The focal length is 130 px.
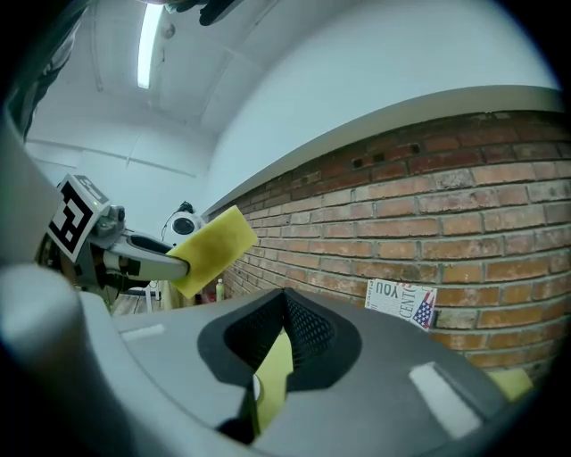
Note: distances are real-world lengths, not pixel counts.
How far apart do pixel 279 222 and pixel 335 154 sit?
405 millimetres

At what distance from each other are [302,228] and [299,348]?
499 millimetres

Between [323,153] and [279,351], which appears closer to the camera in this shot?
[279,351]

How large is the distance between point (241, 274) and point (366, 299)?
829 millimetres

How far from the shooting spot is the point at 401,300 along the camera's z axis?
0.729 feet

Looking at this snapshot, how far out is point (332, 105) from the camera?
347mm

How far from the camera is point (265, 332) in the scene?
0.081 meters

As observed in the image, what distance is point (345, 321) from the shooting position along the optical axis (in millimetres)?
62

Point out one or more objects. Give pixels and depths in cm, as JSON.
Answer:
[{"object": "cloth", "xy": [212, 249], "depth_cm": 18.9}]

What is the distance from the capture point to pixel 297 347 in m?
0.079

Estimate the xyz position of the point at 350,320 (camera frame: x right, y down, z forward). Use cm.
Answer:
(3.6, 5.3, 6.2)

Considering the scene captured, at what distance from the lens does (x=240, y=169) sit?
858mm

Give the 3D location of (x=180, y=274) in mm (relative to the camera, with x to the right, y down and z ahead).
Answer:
(-142, 66, 149)

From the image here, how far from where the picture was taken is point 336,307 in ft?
0.254

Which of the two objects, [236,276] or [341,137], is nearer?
[341,137]

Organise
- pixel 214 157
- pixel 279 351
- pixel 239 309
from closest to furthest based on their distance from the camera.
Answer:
pixel 239 309 < pixel 279 351 < pixel 214 157

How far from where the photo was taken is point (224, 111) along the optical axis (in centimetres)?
173.2

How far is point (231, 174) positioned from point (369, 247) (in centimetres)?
104.4
